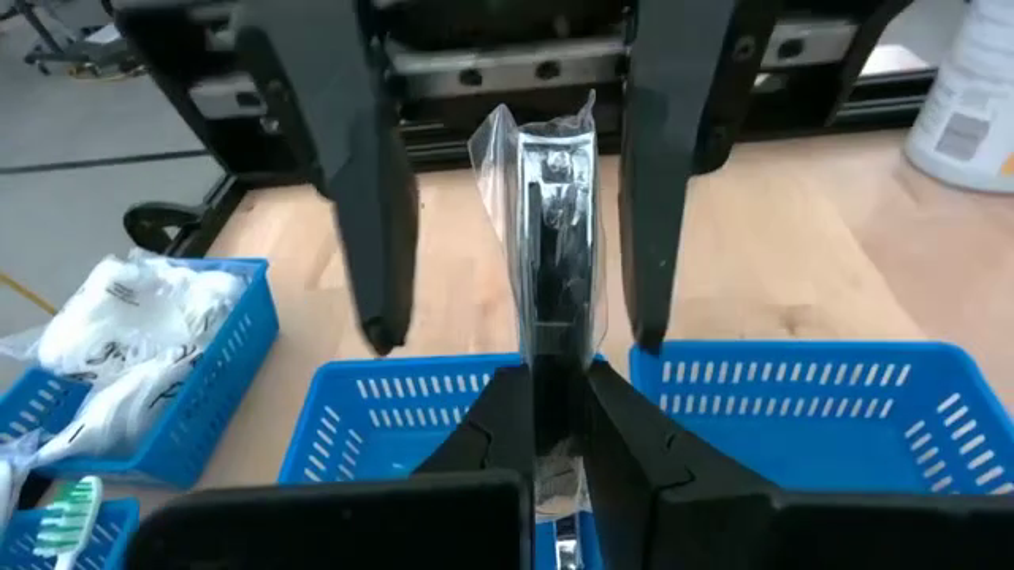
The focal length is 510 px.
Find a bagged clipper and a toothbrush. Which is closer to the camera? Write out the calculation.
Bagged clipper: pixel (533, 159), depth ~ 8.8 cm
Toothbrush: pixel (68, 520), depth ~ 22.0 cm
Compare the depths: 8.8 < 22.0
Closer: bagged clipper
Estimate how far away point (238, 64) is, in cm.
13.5
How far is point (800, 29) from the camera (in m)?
0.122
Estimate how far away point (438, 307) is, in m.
0.376
